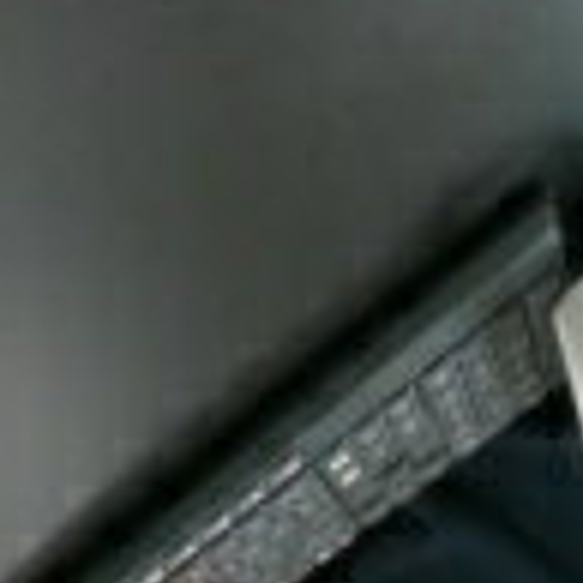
The spot at (63, 153) is how far from the camera?

0.361 metres.

The keyboard @ (273, 519) is how far from the camera?

0.561 metres.

The spot at (429, 213) is how far from the camera?

0.479 metres.

The spot at (123, 429) is how far from the camera?

0.489 metres.

The spot at (219, 63) is how far from the camera?

0.365 metres.

The spot at (177, 57) is how far from the camera?

0.354 metres.

For this image, determine the depth of the spot at (291, 129).

0.403 metres.

